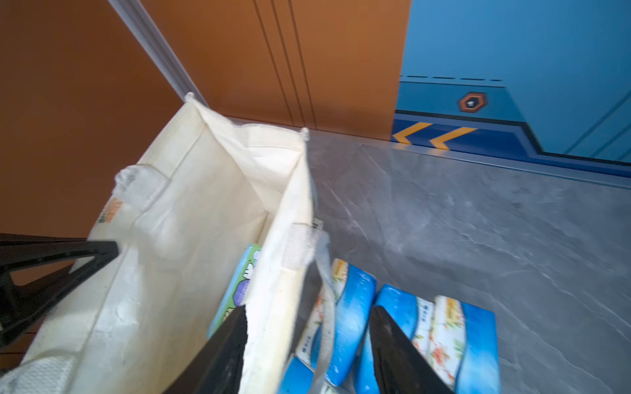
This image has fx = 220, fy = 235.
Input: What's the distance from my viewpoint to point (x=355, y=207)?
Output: 0.481 metres
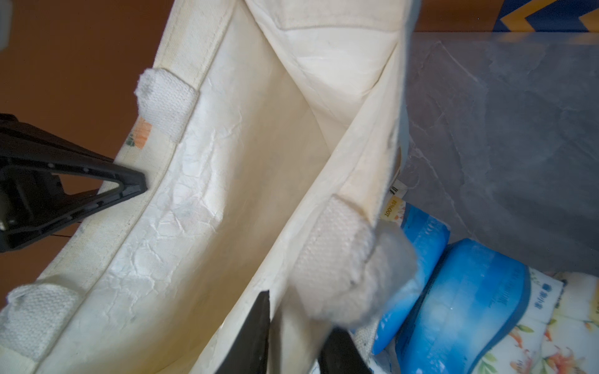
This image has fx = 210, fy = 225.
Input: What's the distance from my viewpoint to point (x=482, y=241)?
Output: 0.254 metres
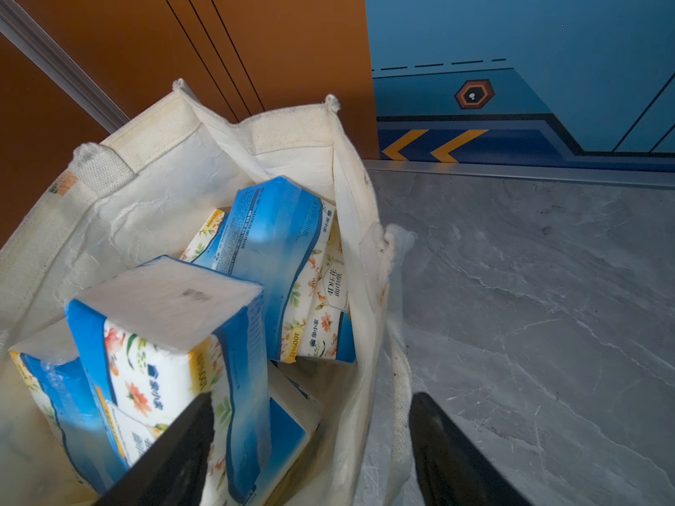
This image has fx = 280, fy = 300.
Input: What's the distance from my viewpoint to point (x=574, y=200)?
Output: 0.425 metres
